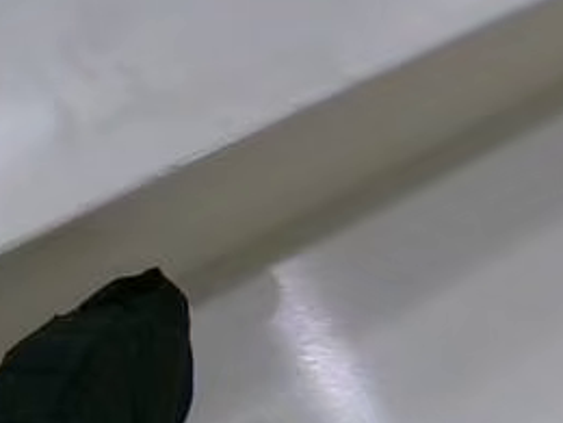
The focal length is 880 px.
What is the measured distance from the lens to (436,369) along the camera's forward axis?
0.395 ft

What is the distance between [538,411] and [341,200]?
0.144 feet

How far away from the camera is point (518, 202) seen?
0.14 metres

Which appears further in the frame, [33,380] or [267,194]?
[267,194]

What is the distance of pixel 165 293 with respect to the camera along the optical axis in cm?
9.9

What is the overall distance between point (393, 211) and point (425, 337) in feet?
0.07

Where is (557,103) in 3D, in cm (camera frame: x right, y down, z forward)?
(4.8, -1.9, 14.8)

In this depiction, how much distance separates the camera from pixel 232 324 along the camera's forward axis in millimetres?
127

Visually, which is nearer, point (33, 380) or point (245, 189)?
point (33, 380)

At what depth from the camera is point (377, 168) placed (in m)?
0.14

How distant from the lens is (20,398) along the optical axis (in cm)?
7.5

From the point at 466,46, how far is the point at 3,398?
3.13 inches

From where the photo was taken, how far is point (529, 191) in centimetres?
13.9

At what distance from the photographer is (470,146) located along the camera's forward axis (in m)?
0.14

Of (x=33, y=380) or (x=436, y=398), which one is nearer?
(x=33, y=380)

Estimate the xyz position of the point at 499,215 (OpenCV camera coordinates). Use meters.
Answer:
(0.035, 0.001, 0.136)

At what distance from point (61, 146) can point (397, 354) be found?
0.269 ft

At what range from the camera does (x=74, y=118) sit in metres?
0.17

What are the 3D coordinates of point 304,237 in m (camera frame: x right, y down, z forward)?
(0.004, 0.004, 0.134)

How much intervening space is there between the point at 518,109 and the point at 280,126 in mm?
53

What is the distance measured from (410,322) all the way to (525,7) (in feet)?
0.16
